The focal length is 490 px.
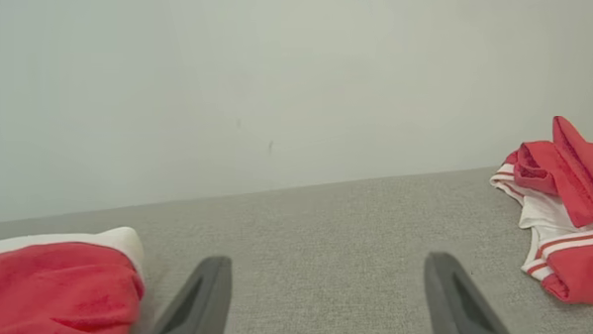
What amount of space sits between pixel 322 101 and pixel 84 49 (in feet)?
0.97

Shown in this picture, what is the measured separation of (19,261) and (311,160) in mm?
409

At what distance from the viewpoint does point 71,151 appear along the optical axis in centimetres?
68.8

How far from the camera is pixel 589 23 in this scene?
1.803 ft

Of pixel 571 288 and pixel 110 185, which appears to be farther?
pixel 110 185

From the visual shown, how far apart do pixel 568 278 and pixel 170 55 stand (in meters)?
0.53

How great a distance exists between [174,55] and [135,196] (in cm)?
20.0

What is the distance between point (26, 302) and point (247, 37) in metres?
0.43

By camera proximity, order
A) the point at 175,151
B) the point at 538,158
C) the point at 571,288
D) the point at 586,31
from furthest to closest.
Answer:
the point at 175,151
the point at 586,31
the point at 538,158
the point at 571,288

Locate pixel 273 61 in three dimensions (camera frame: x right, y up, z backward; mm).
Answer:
(-25, 123, -617)

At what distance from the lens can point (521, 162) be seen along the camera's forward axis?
37.3 centimetres

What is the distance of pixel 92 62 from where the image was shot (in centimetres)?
65.0

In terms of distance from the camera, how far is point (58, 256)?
0.29 metres

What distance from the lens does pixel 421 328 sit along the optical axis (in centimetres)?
24.7

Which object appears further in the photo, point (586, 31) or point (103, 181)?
point (103, 181)

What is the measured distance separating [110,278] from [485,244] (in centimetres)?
23.5

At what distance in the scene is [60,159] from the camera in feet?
2.28

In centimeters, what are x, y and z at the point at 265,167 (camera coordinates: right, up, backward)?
(-3.9, -0.2, -65.9)

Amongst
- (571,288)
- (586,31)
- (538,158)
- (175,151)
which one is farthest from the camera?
(175,151)

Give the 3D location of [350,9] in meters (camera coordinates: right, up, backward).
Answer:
(0.064, 0.176, -0.587)

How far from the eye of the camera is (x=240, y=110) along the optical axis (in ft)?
2.10

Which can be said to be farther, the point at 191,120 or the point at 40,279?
the point at 191,120

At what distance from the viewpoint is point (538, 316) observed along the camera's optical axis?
0.787 ft
